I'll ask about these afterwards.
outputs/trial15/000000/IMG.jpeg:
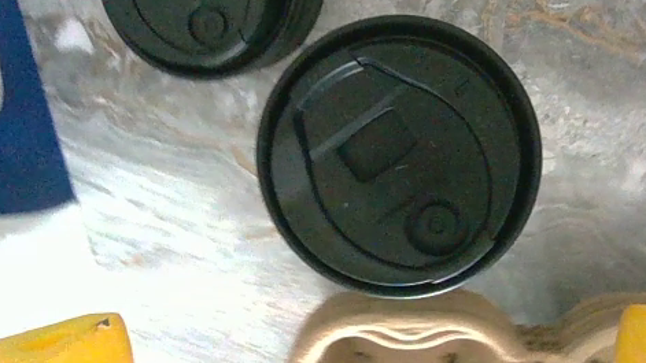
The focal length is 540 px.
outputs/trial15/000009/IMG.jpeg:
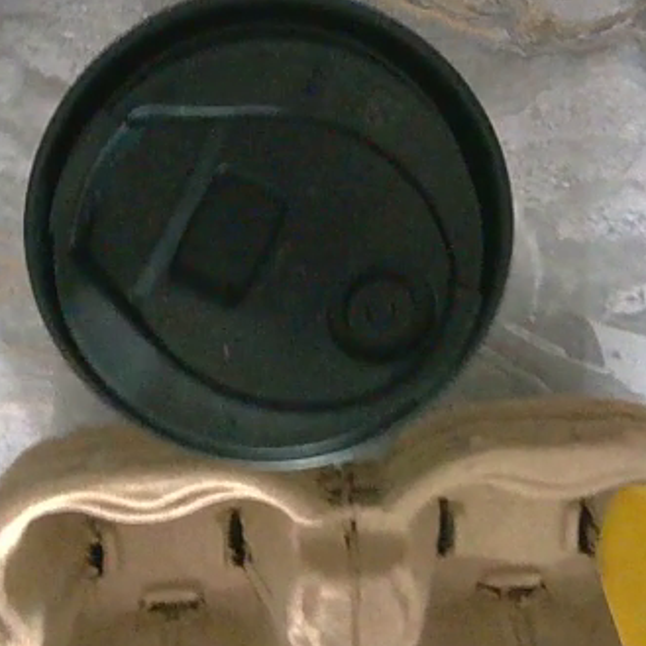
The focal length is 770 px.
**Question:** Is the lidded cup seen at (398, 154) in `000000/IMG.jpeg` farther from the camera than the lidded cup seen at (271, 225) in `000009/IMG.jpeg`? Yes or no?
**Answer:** yes

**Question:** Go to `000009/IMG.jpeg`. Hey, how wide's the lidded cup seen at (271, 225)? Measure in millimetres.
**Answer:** around 82 millimeters

